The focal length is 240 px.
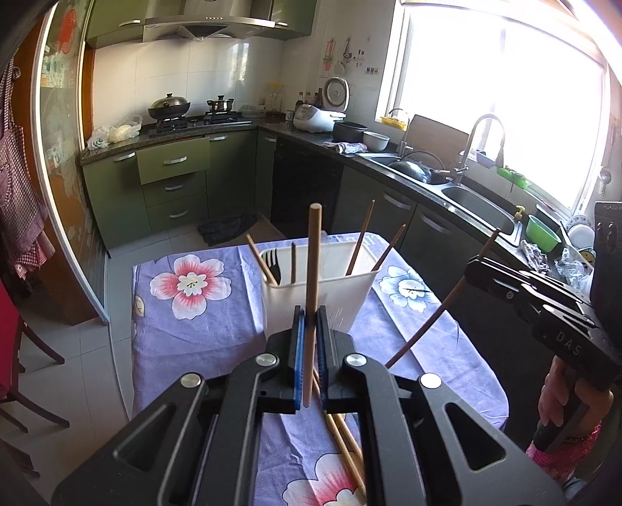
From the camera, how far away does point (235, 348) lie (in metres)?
0.334

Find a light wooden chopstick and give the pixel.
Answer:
(312, 257)

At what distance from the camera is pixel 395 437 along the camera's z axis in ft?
0.148

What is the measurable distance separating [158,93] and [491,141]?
2.305 m

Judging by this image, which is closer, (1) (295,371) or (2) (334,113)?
(1) (295,371)

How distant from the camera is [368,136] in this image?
1.150 meters

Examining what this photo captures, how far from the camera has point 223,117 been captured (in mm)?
1519

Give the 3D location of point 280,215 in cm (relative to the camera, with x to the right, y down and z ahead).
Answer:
(-19.5, -27.5, 163.2)

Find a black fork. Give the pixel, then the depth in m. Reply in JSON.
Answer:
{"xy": [273, 260], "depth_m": 0.287}

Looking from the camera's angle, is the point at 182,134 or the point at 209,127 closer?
the point at 182,134

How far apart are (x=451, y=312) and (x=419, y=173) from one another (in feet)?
2.090

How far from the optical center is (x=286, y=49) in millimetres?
1612

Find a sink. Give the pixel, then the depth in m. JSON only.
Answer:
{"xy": [477, 206], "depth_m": 0.928}

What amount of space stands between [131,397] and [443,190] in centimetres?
165.2

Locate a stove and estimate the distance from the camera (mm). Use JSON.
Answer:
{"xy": [196, 122], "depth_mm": 1413}

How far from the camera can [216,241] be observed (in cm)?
166.2

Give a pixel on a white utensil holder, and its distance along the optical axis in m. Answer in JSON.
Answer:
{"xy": [324, 290], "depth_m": 0.267}

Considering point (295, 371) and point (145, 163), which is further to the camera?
point (145, 163)

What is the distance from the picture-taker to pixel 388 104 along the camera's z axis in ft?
4.383

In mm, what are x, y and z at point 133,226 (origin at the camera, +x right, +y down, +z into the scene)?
(-1228, -203, 1341)

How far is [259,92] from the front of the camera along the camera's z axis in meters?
1.826

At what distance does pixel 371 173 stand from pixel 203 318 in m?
0.822

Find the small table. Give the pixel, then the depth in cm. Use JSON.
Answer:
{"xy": [194, 331], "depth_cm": 34.4}
